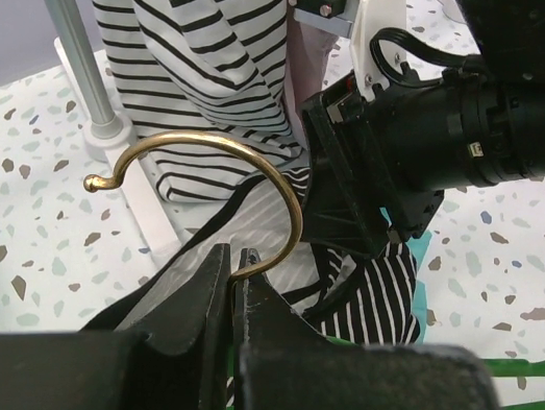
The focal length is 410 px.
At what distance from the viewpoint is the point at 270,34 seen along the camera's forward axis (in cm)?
26.6

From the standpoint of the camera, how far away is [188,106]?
1.548 feet

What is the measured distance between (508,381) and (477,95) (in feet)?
0.999

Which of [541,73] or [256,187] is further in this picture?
[256,187]

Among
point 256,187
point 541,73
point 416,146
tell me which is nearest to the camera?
point 541,73

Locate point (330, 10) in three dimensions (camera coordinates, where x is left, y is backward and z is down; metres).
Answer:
(-0.029, -0.200, -0.097)

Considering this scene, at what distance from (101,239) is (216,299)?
1.180 ft

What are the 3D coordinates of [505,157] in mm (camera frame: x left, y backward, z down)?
(-103, -181, -21)

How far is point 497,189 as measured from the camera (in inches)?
18.77

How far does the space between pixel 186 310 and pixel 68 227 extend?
0.384 m

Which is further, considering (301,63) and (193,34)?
(301,63)

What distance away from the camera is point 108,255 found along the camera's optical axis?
1.330 ft

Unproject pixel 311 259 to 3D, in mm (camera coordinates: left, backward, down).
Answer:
(-29, -314, 41)

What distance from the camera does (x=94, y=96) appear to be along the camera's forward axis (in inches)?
15.72

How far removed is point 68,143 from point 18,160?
0.058m

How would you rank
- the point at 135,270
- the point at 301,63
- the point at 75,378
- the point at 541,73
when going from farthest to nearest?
1. the point at 135,270
2. the point at 301,63
3. the point at 541,73
4. the point at 75,378

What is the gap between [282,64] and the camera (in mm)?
297

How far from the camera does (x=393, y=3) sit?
0.672ft

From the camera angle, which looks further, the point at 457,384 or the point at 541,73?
the point at 541,73

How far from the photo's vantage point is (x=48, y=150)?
0.465m

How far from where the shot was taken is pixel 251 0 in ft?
0.784

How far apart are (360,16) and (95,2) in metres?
0.315

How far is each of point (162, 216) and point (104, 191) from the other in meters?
0.084
